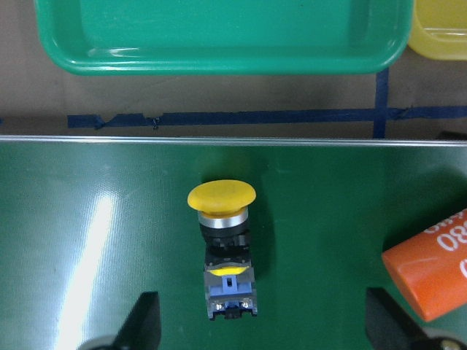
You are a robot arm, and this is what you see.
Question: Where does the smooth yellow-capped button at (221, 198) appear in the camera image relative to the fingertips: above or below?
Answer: Above.

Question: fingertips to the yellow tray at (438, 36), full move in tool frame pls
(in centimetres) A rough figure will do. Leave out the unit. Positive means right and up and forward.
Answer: 13, 15, 10

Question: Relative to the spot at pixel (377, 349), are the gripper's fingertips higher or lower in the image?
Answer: Higher.

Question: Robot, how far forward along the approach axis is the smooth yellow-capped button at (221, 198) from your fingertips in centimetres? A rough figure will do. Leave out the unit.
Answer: 4

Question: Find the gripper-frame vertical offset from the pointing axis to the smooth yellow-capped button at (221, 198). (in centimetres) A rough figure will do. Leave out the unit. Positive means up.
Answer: 4

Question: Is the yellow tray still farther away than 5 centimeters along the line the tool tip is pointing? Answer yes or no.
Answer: Yes.

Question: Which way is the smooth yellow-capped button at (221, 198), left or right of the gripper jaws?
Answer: left

